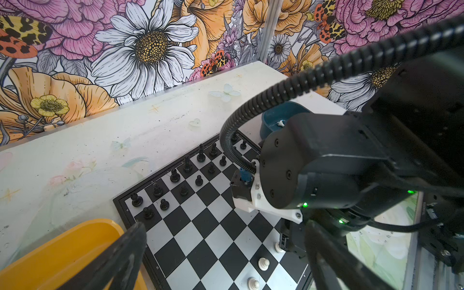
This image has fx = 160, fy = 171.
How do I get my jaws over to the yellow tray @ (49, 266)? Need all three directions.
[1] left by 243 millimeters, down by 160 millimeters, forward by 69 millimeters [2] left by 243 millimeters, up by 160 millimeters, forward by 69 millimeters [3] right by 243 millimeters, down by 160 millimeters, forward by 69 millimeters [4] right by 243 millimeters, up by 160 millimeters, forward by 69 millimeters
1
Measure the gap from the fingertips to the white pawn @ (263, 263).
[1] 221 millimeters [2] 317 millimeters [3] 154 millimeters
1
Determine how far the end effector tips are from the board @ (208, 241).
[1] 50 millimeters [2] 133 millimeters [3] 218 millimeters [4] 81 millimeters
3
